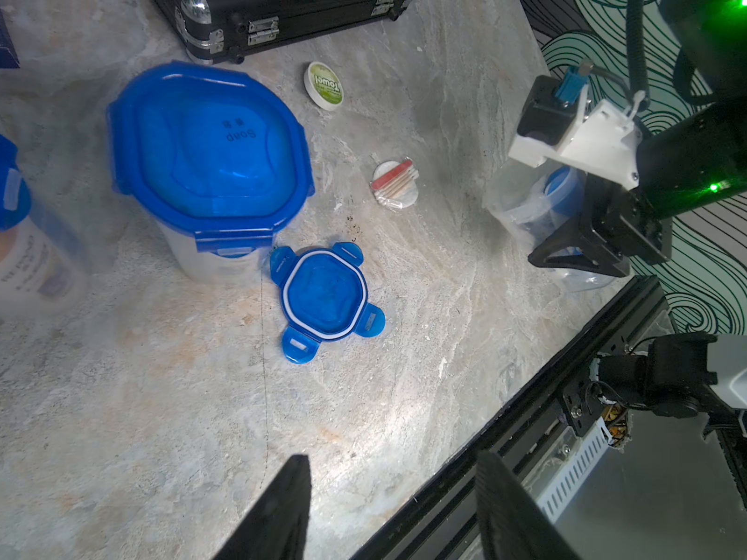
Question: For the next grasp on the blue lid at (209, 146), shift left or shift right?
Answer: Left, no doubt.

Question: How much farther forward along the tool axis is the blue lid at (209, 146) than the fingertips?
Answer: 10.0cm in the pointing direction.

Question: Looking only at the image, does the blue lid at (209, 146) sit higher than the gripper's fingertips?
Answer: Yes.

